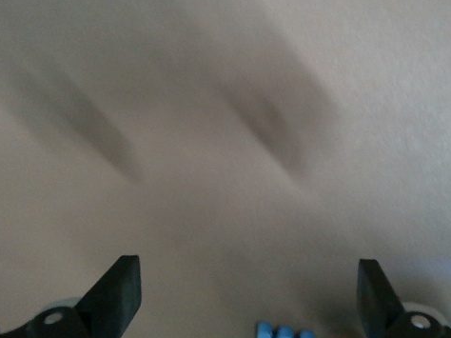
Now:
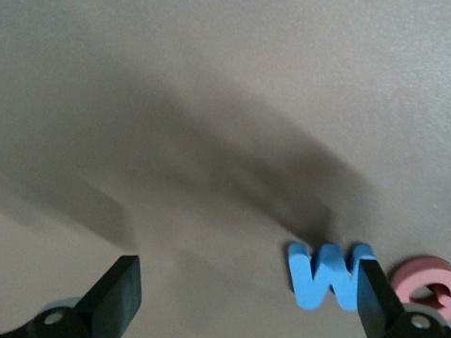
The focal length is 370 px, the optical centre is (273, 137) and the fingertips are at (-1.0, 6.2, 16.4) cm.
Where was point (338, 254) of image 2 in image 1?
[290, 334]
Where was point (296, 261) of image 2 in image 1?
[262, 336]
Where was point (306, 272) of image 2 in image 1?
out of view
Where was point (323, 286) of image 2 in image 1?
out of view
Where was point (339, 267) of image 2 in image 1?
out of view
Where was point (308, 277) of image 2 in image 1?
out of view
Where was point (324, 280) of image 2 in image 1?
out of view
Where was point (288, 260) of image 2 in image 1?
[257, 334]
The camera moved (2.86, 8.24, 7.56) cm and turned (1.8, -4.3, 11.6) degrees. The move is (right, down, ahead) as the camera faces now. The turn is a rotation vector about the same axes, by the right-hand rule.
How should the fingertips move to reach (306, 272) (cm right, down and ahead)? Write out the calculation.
Match in image 1: out of view, so can't triangulate
Depth by eye ≈ 16.1 cm
Right of the camera = (x - centre x) * depth / focal length = (306 - 273) * 16.1 / 370 = 1.4 cm
Down from the camera = (y - centre y) * depth / focal length = (272 - 137) * 16.1 / 370 = 5.9 cm
From the fingertips = (right, down, depth) - fingertips = (1.4, 5.9, 16.1) - (-1.0, 6.2, 16.4) = (2.4, -0.3, -0.3) cm
If I closed now, would that point be between the fingertips? maybe
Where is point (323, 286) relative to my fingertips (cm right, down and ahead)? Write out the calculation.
Match in image 1: out of view, so can't triangulate
Depth by eye ≈ 16.4 cm
Right of the camera = (x - centre x) * depth / focal length = (323 - 273) * 16.4 / 370 = 2.2 cm
Down from the camera = (y - centre y) * depth / focal length = (286 - 137) * 16.4 / 370 = 6.6 cm
From the fingertips = (right, down, depth) - fingertips = (2.2, 6.6, 16.4) - (-1.0, 6.2, 16.4) = (3.2, 0.4, 0.0) cm
If I closed now, would that point be between the fingertips? maybe
